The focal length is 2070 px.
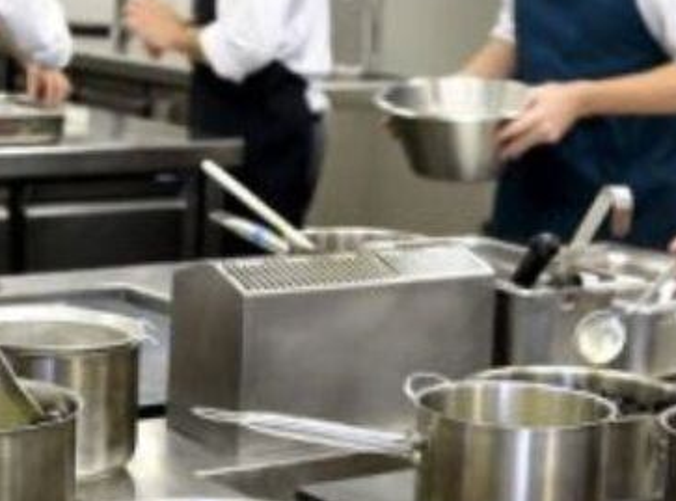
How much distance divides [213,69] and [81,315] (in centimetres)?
282

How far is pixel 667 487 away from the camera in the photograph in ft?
4.76

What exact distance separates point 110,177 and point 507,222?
118cm

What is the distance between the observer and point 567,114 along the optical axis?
285 cm

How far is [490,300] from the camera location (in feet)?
6.29

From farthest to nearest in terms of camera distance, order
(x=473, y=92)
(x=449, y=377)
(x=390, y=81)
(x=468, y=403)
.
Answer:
(x=390, y=81) > (x=473, y=92) > (x=449, y=377) > (x=468, y=403)

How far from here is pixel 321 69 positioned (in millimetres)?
4678

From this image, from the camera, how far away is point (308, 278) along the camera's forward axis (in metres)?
1.81

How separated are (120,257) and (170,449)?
237 cm

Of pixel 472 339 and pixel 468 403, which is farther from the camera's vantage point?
pixel 472 339

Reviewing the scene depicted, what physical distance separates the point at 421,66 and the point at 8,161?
2.70m

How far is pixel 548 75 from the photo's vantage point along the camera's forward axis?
3132 millimetres

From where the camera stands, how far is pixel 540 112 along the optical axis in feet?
9.21

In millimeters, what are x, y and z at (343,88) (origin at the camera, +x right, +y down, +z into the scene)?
(14, -416, 5317)

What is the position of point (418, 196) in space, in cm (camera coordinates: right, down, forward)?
(22, -15, 568)

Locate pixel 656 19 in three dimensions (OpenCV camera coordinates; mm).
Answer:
(473, -343, 3053)

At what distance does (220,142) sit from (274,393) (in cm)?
247

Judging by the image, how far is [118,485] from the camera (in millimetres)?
1633

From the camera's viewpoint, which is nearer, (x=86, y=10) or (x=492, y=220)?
(x=492, y=220)

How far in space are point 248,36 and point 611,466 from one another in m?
3.01

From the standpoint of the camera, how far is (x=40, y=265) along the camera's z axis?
13.0 feet

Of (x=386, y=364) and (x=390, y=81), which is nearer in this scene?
(x=386, y=364)

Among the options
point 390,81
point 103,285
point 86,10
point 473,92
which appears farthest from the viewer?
point 86,10
